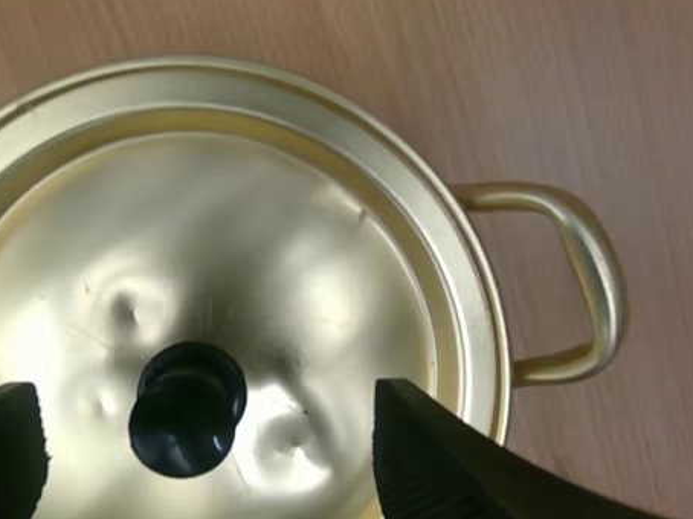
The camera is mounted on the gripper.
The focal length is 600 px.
1. How wide does the black knob measure (millimetres)? Tell me briefly.
Close to 24 millimeters.
2. Range to the black knob (millimetres)? Tell me briefly.
It's roughly 130 millimeters from the lens.
